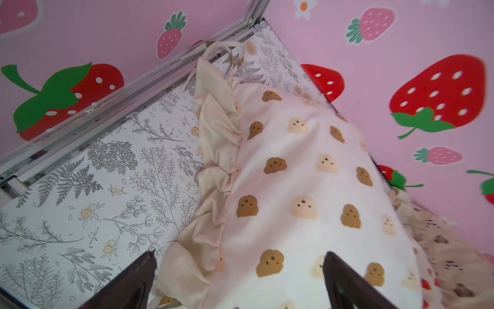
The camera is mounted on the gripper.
sideways offset the cream ruffle @ x=191, y=259 vs gripper
=> left by 76 mm
sideways offset the fabric @ x=306, y=204 vs gripper
=> right by 92 mm
Distance from the jaw tips to the fabric @ x=306, y=204 along the approach axis?
=> 132 mm
Quick check: fingertips to the cream ruffle @ x=191, y=259, along the approach axis, how far?
=> 105 mm
